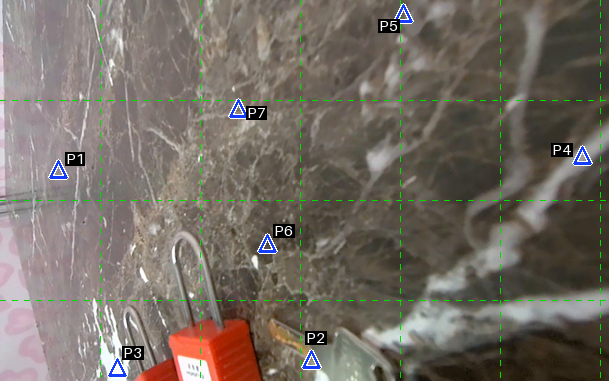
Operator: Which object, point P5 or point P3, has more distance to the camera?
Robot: point P3
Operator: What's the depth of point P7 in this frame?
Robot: 131 mm
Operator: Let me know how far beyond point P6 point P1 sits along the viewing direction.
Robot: 210 mm
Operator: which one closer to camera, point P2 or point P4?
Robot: point P4
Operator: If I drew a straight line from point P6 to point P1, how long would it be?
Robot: 319 mm
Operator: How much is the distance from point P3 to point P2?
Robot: 255 mm
